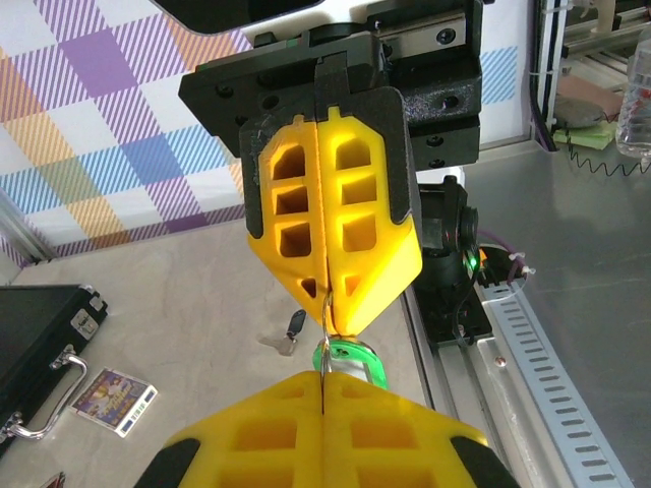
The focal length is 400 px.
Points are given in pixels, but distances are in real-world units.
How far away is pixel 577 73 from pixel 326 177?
3.323 feet

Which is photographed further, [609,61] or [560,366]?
[609,61]

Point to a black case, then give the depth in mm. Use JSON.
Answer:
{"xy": [31, 325], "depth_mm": 528}

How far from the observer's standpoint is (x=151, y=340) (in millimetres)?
553

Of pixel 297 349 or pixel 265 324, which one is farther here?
pixel 265 324

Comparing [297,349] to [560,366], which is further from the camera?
[297,349]

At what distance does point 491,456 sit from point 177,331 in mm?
550

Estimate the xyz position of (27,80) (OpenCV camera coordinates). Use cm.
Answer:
(-48.1, -27.1, 65.2)

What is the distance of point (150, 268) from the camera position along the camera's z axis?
68.7 cm

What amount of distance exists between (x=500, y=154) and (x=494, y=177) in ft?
0.242

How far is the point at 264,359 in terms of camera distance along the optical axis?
0.482 meters

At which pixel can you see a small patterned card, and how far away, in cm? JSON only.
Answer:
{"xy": [117, 394], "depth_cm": 46.9}

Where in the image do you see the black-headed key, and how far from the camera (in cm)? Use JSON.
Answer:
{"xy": [296, 325], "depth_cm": 50.5}

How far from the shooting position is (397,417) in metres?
0.071

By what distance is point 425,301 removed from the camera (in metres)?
0.477

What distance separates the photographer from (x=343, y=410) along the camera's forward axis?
73mm

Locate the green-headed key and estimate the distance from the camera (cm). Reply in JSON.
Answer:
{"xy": [358, 358], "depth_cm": 11.6}

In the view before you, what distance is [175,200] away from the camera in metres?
0.803

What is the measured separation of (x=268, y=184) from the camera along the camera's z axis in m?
0.119

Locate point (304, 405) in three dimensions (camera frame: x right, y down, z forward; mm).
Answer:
(-3, 30, 75)

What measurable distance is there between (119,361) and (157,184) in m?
0.371
